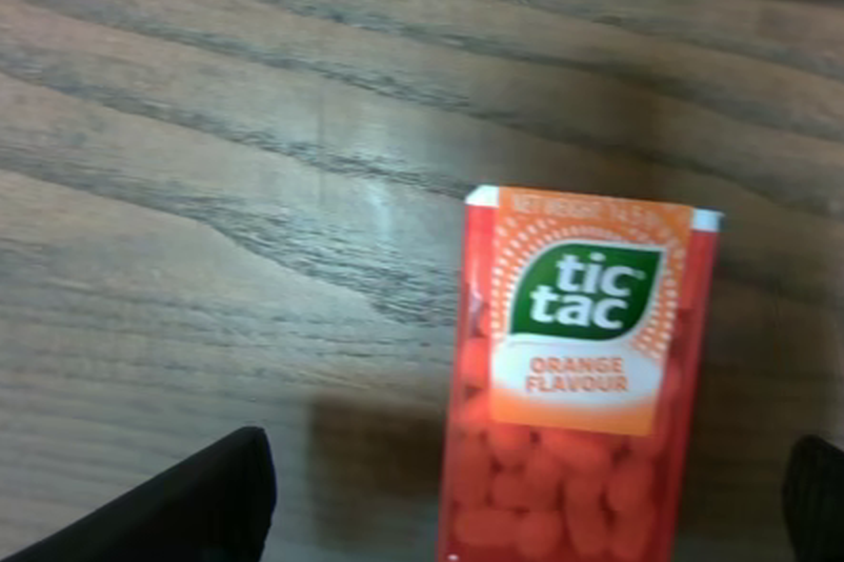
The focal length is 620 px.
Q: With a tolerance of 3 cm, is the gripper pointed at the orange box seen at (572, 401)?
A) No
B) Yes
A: B) Yes
